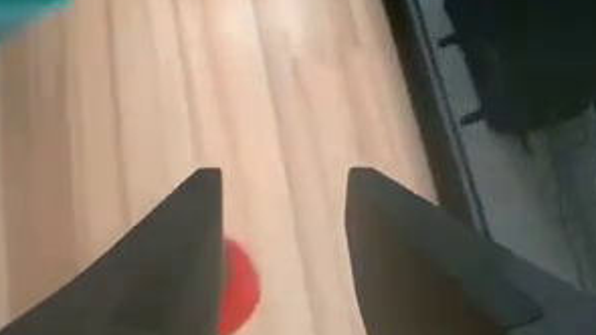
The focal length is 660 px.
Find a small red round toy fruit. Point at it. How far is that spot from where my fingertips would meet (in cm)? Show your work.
Where the fingertips would meet: pixel (294, 187), depth ~ 10.9 cm
Small red round toy fruit: pixel (239, 303), depth ~ 23.9 cm
Ahead = object depth - fingertip depth = 23.9 - 10.9 = 13.0 cm
Right of the fingertips ~ -0.7 cm
Down from the fingertips ~ 6.5 cm
Total distance = sqrt(ahead**2 + right**2 + down**2) = sqrt(13.0**2 + (-0.7)**2 + 6.5**2) = 14.6 cm
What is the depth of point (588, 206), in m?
2.53
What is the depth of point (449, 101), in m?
0.43
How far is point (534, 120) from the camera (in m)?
2.13
